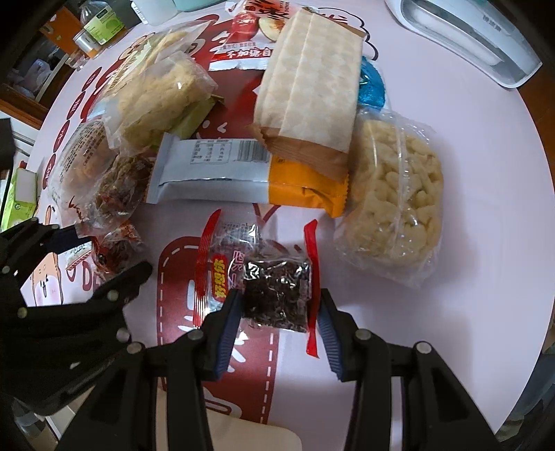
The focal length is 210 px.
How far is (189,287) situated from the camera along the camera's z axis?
136mm

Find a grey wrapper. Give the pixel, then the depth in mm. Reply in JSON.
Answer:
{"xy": [208, 162], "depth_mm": 116}

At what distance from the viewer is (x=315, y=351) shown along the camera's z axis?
4.75 inches

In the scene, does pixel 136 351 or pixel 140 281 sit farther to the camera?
pixel 140 281

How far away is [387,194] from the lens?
0.325 ft

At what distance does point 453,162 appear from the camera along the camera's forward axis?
122 millimetres

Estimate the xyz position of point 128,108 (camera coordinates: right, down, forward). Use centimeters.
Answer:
(-11.3, -9.8, 10.7)

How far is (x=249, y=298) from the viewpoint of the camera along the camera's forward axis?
10.2cm

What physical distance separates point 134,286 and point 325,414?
16.6 cm

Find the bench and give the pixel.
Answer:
[469, 173]

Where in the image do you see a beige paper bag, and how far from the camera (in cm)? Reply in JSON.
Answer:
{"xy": [308, 80], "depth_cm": 9.4}

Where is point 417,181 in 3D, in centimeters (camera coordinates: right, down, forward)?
(7.8, -3.2, 9.7)

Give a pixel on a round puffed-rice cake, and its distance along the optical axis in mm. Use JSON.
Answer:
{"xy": [392, 201], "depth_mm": 98}

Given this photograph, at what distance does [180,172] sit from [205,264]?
6.0 centimetres

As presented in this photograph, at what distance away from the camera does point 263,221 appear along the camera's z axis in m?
0.134

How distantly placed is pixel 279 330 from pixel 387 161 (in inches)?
4.75

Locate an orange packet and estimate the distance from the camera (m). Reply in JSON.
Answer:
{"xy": [308, 190], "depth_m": 0.117}

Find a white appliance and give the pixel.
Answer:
(469,37)

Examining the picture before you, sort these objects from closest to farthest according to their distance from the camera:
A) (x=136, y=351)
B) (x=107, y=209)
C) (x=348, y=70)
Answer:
(x=136, y=351) < (x=348, y=70) < (x=107, y=209)

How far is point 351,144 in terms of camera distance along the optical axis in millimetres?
112

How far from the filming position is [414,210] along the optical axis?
97 millimetres

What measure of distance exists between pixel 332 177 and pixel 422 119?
113 mm
